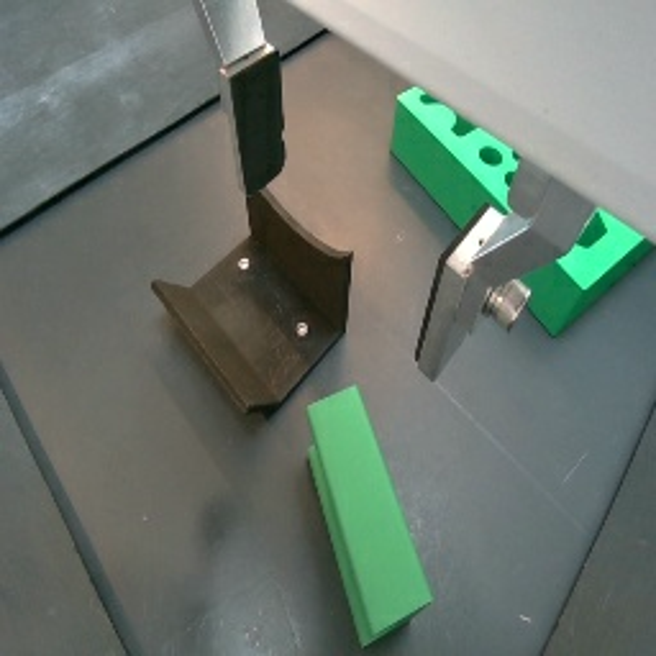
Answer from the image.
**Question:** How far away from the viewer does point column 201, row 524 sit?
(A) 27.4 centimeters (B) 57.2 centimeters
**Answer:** A

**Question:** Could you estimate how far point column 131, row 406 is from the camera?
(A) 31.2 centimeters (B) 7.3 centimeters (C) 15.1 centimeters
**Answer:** A

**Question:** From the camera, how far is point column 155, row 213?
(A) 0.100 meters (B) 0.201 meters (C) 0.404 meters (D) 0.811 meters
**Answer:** C

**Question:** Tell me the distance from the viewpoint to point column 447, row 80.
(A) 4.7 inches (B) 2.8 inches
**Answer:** B

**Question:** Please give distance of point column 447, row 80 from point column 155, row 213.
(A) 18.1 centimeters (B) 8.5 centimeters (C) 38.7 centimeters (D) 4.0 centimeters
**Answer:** C

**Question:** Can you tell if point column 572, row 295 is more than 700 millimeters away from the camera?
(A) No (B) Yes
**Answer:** A

